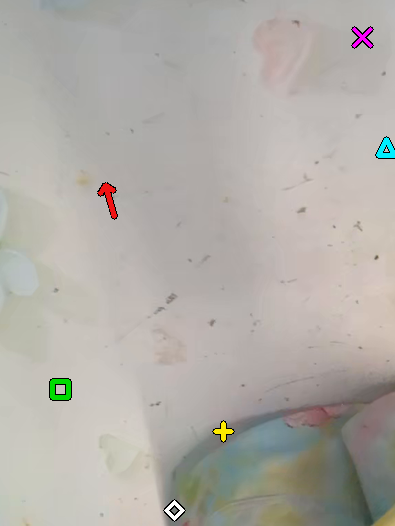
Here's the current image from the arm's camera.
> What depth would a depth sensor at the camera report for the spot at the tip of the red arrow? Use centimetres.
33.9 cm
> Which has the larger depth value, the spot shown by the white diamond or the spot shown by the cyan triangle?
The spot shown by the white diamond
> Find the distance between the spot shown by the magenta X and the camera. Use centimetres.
27.1 cm
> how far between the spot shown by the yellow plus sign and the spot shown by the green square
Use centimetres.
13.4 cm
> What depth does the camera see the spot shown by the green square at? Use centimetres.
37.1 cm
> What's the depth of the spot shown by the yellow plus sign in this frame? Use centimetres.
31.9 cm
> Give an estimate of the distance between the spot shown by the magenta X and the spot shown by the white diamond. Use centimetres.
33.5 cm
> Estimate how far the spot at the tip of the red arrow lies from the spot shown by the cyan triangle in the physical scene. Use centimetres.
17.2 cm
